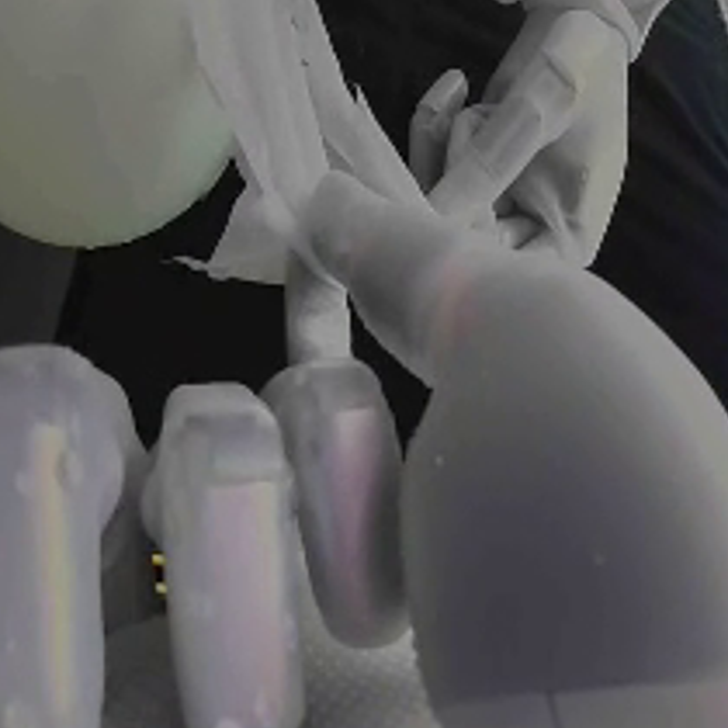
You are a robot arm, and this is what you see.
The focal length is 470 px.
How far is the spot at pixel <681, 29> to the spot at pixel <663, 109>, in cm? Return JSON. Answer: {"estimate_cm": 44.9}
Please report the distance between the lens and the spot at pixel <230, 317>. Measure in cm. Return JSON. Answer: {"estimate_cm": 64.9}
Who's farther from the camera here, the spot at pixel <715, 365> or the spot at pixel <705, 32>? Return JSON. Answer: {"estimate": "spot at pixel <705, 32>"}
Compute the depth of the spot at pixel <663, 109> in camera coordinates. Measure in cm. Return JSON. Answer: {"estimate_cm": 109.6}
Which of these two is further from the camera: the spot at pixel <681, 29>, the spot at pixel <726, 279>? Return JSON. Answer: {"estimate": "spot at pixel <681, 29>"}
